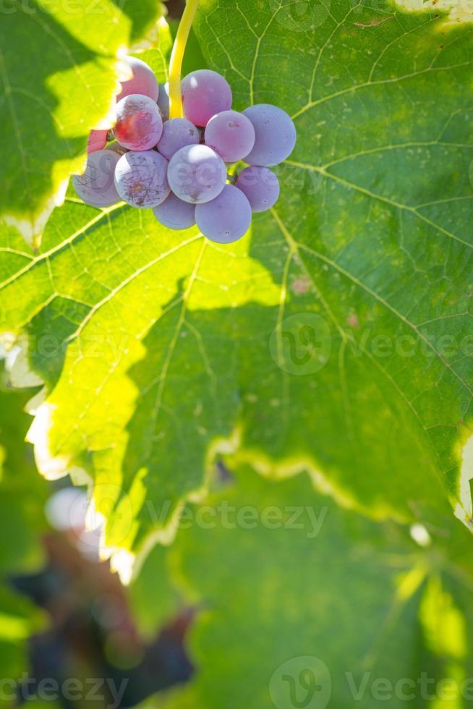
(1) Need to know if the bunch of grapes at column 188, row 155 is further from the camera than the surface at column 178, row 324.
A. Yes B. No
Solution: B.
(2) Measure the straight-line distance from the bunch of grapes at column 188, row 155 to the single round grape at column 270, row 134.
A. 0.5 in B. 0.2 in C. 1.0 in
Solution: C.
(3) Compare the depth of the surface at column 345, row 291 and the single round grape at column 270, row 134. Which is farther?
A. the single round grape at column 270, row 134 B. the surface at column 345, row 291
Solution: B.
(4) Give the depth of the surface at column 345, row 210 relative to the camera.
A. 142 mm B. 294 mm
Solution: B.
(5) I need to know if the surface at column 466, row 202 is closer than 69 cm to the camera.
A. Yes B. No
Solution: A.
